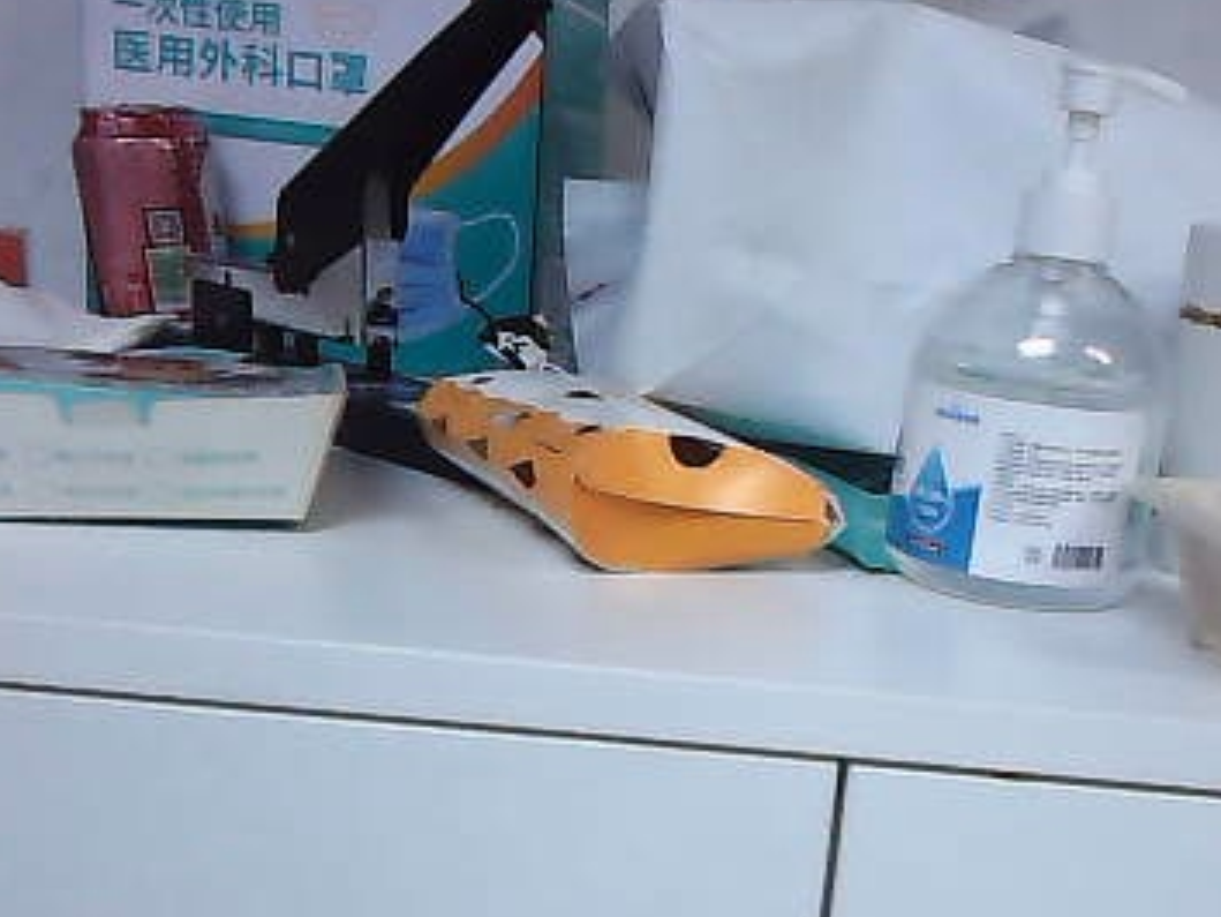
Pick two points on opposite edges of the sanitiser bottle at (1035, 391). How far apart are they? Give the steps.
Actual size ≈ 17.1 cm
Edge pixels: (997, 604), (1094, 66)
Apparent size = √((1094 - 997)² + (604 - 66)²) = 547 px
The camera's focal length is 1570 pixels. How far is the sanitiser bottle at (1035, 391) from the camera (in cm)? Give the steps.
Distance from the camera = focal length × actual size / apparent size = 1570 × 17.1 / 547 = 49.1 cm
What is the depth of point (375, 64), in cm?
79.7
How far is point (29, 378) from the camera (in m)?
0.462
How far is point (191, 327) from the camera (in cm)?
73.1
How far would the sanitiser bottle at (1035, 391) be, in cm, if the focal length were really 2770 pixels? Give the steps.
Distance from the camera = focal length × actual size / apparent size = 2770 × 17.1 / 547 = 86.6 cm
